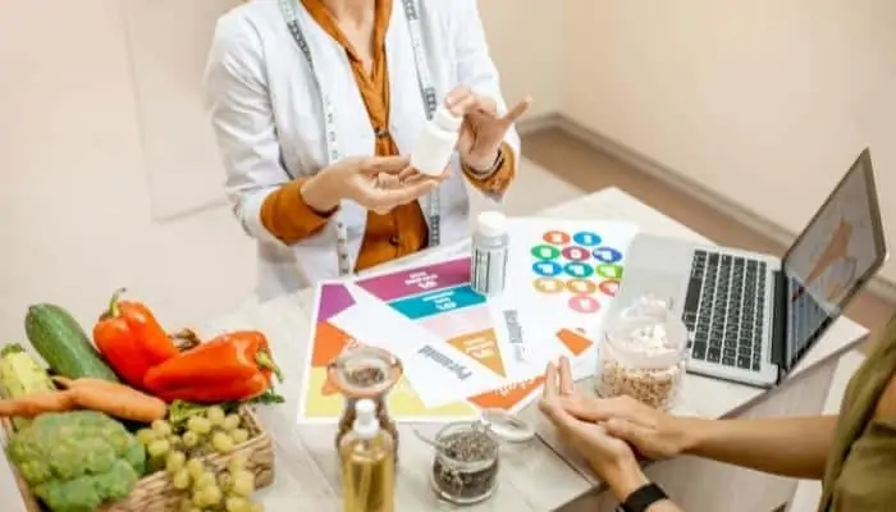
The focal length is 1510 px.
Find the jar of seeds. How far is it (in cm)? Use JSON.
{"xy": [365, 384], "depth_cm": 152.3}
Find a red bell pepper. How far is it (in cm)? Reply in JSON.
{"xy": [216, 370], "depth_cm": 158.2}
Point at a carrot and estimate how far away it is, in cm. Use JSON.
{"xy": [114, 400], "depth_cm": 155.5}
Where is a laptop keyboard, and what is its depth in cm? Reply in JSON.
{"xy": [726, 310], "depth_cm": 184.7}
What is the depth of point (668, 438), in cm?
165.1
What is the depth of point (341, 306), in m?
1.860
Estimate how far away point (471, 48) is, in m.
2.098
